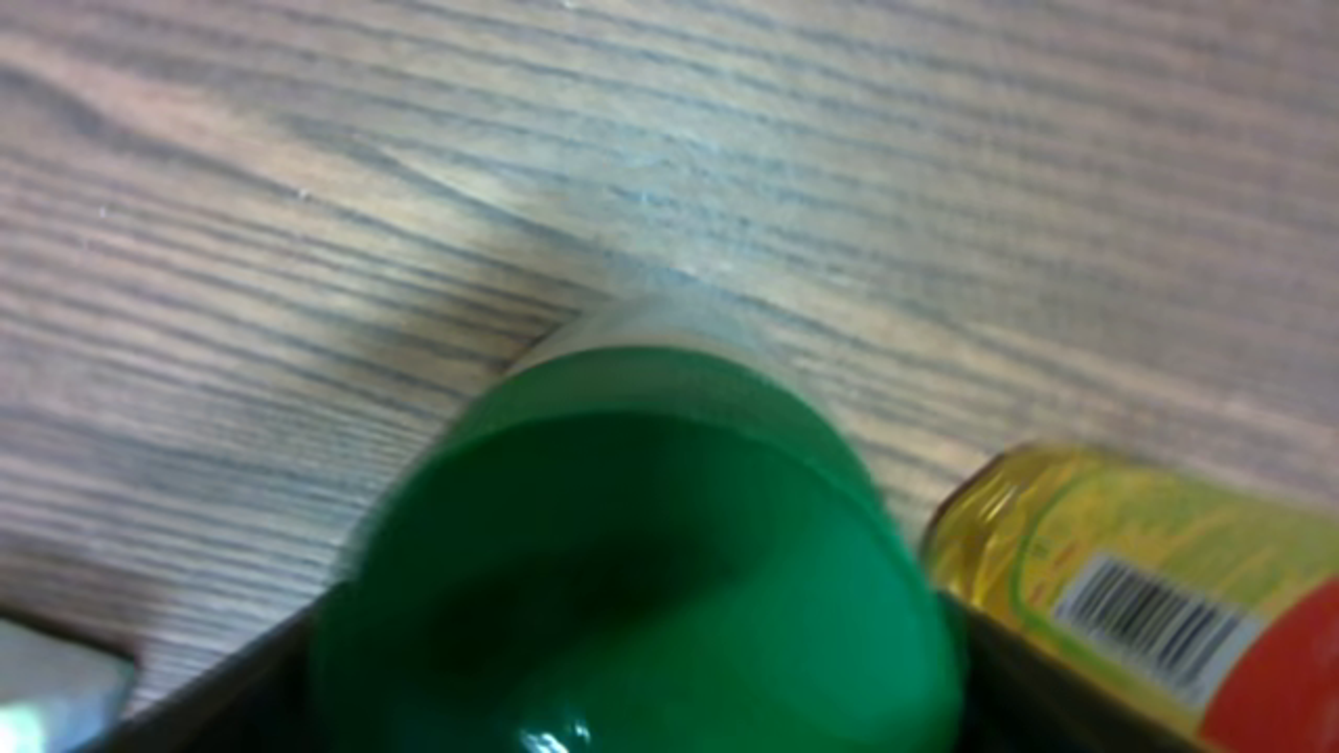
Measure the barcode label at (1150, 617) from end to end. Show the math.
Real span ≈ 2.8 cm
Endpoints: (1080, 574), (1231, 668)
Span in the image = √((1231 − 1080)² + (668 − 574)²) = 178 px
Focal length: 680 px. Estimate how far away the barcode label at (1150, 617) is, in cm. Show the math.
Distance from the camera = focal length × real span / span in the image = 680 × 2.8 / 178 = 10.7 cm
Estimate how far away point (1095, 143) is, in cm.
16.9
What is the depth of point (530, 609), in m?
0.064
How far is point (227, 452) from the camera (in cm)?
14.5
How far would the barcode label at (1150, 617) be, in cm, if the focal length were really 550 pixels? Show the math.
Distance from the camera = focal length × real span / span in the image = 550 × 2.8 / 178 = 8.7 cm
